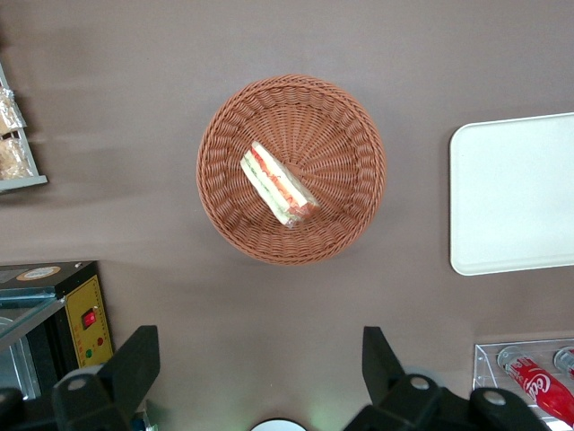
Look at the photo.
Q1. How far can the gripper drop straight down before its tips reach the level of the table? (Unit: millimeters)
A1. 448 mm

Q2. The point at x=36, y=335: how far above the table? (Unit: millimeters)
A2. 128 mm

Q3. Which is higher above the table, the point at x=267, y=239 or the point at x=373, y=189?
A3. The point at x=373, y=189

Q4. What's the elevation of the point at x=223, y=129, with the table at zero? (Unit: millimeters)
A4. 33 mm

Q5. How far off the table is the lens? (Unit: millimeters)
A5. 595 mm

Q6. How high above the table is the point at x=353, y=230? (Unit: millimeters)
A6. 48 mm

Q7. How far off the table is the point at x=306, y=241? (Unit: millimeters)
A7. 22 mm

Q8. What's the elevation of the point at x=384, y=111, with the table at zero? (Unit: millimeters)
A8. 0 mm

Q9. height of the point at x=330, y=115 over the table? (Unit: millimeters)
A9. 19 mm

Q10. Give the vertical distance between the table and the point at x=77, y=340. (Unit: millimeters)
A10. 90 mm

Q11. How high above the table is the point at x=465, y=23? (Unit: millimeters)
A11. 0 mm

